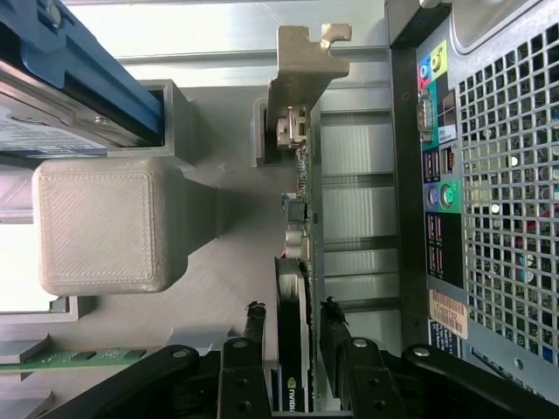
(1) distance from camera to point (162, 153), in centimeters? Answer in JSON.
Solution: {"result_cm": 16.9}
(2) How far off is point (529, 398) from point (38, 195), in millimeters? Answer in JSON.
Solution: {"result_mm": 115}
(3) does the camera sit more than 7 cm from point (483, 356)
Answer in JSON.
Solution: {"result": true}
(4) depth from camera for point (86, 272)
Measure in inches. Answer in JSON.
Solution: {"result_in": 2.7}
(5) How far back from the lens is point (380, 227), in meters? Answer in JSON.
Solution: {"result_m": 0.218}
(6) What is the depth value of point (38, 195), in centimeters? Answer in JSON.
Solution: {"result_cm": 6.9}
